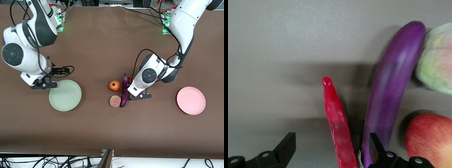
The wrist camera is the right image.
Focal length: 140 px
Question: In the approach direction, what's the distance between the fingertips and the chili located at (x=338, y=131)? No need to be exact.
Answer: 0.02 m

